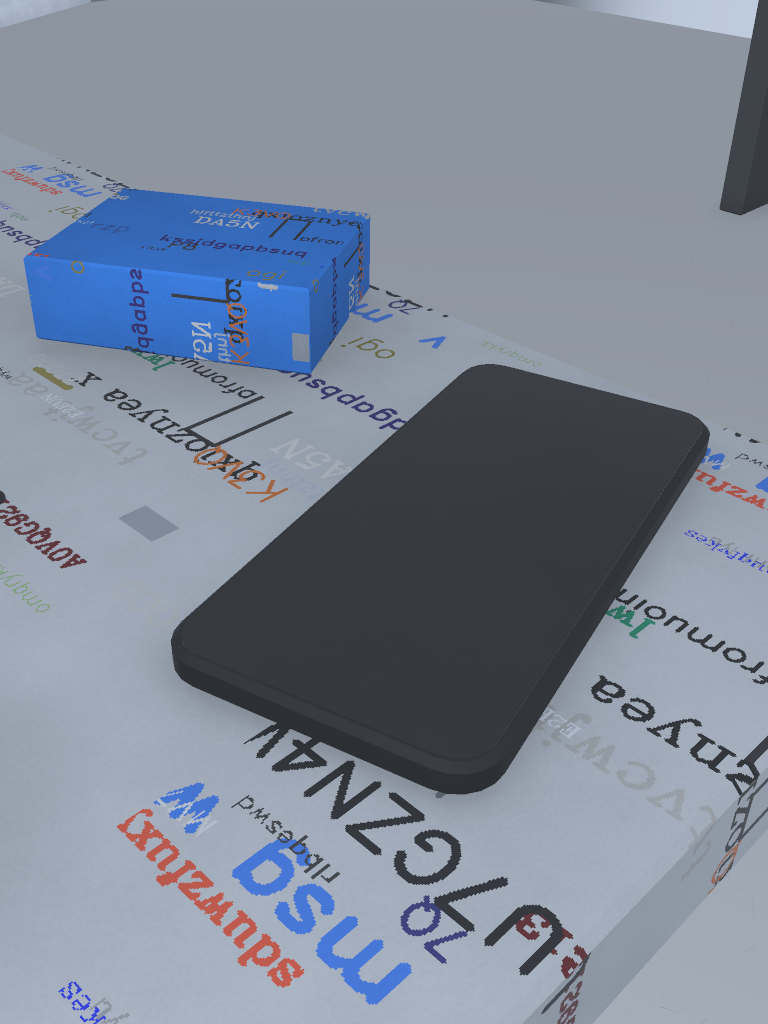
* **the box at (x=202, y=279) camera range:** 0.320 m
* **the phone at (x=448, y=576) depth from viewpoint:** 0.235 m
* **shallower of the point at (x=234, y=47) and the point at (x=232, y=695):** the point at (x=232, y=695)
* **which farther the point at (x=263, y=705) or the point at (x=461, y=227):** the point at (x=461, y=227)
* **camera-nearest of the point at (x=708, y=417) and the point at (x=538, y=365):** the point at (x=538, y=365)
